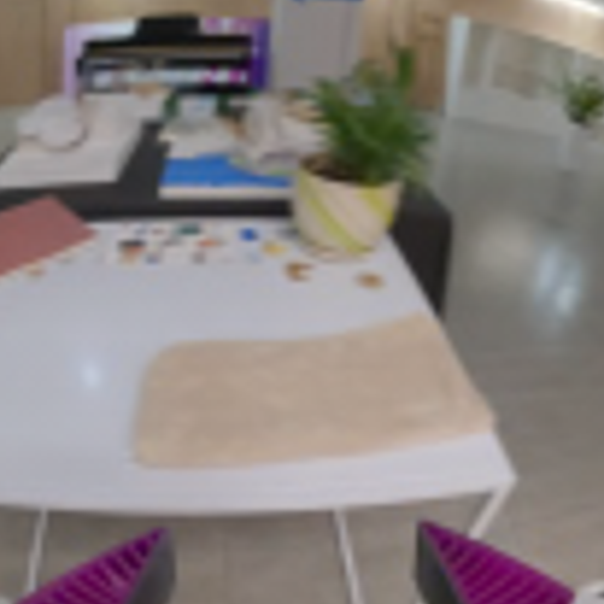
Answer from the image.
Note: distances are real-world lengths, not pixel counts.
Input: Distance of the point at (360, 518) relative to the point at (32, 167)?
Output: As the crow flies, the point at (32, 167) to the point at (360, 518) is 128 cm.
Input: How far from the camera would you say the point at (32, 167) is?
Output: Measured from the camera, the point at (32, 167) is 114 cm away.
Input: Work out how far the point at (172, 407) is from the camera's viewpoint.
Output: Relative to the camera, the point at (172, 407) sits at a depth of 54 cm.
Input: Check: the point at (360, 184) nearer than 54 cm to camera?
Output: no
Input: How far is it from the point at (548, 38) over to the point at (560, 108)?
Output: The point at (548, 38) and the point at (560, 108) sit about 96 cm from each other.
